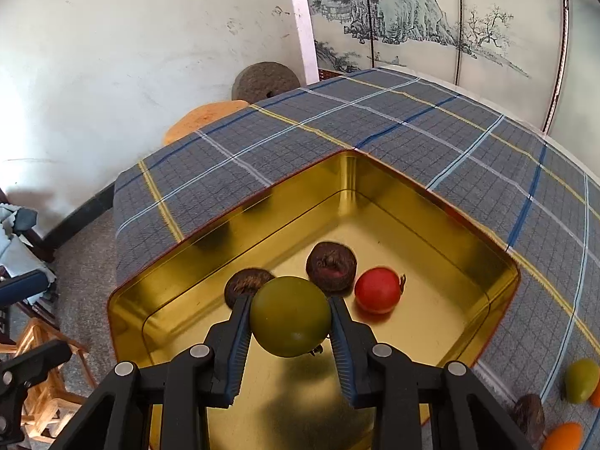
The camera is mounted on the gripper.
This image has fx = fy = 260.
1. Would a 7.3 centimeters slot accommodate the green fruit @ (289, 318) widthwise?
yes
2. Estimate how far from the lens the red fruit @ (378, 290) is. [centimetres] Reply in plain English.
Relative to the camera, the red fruit @ (378, 290) sits at a depth of 15.2 centimeters.
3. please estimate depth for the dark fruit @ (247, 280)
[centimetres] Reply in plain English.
From where the picture was taken, the dark fruit @ (247, 280) is about 16.8 centimeters away.
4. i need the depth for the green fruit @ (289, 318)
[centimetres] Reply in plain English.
The green fruit @ (289, 318) has a depth from the camera of 9.9 centimeters.
